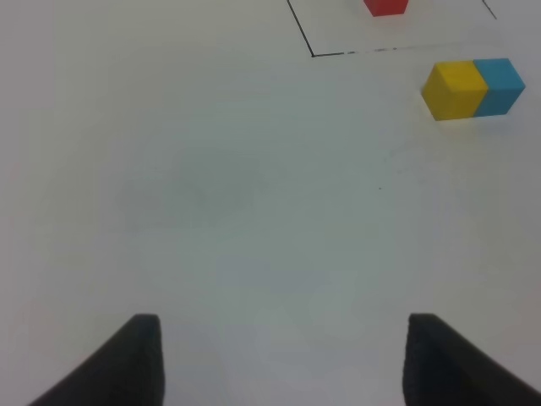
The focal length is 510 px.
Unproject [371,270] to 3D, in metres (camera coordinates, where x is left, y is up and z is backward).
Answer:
(-0.077, -0.053, -0.388)

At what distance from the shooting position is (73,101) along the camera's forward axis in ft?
1.507

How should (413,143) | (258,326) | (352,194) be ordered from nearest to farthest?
(258,326)
(352,194)
(413,143)

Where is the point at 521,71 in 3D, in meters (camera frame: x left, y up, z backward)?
(-0.260, 0.133, -0.537)

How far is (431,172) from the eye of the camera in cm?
44.8

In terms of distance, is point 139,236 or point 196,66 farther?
point 196,66

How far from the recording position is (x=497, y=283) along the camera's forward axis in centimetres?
39.0

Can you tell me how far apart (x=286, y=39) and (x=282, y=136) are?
0.442ft

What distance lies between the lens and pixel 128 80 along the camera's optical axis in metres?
0.480

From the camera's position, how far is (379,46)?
54.0 centimetres

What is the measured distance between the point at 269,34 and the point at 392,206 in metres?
0.234

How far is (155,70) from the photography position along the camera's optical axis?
1.611 ft

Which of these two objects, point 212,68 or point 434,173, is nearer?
point 434,173

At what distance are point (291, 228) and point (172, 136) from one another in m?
0.135

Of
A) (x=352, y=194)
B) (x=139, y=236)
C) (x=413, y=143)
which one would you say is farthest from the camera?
(x=413, y=143)

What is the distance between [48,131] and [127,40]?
132 millimetres

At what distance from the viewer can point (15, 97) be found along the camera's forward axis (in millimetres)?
456

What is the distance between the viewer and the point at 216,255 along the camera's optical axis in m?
0.384

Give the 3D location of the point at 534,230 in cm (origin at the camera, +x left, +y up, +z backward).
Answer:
(-21.5, -2.5, -42.1)

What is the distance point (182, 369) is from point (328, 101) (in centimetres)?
27.7

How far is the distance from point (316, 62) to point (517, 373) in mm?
328

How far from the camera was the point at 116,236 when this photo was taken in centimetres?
38.6
